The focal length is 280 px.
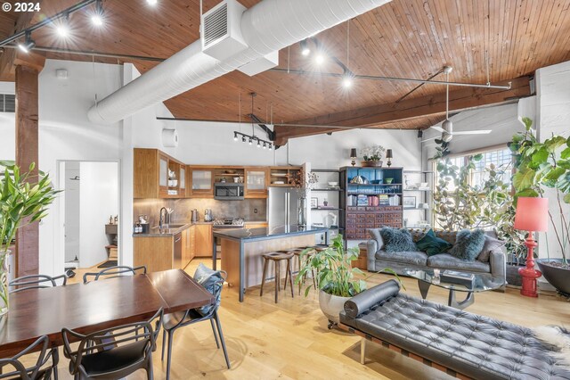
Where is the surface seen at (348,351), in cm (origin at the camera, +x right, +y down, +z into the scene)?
(65, 163, 286)

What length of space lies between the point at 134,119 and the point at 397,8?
4.26 m

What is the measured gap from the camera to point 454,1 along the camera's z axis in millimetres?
2977

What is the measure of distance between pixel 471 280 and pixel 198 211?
613cm

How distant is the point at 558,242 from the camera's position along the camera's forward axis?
4453 mm

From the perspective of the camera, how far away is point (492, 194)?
565 cm

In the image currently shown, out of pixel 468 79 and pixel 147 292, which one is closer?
pixel 147 292

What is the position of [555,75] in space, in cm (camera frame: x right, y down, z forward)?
(423, -179, 440)

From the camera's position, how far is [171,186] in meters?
5.91

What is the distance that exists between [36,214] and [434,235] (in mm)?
6038

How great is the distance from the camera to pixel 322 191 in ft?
26.9

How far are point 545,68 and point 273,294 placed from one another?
5.57m

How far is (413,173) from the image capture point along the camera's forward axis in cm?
841

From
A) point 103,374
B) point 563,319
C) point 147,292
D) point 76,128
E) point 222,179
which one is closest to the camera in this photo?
point 103,374

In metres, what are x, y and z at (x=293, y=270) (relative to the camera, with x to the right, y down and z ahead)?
(0.16, 1.51, 5.28)

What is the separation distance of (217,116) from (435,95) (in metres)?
4.93

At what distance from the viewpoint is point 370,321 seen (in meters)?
2.55

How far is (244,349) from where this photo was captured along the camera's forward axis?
2.90 metres

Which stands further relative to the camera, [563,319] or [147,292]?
[563,319]

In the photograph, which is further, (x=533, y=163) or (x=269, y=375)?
(x=533, y=163)

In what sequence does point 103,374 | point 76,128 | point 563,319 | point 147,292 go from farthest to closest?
point 76,128 > point 563,319 > point 147,292 > point 103,374

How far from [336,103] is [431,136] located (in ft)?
12.6

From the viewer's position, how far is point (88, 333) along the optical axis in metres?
1.75
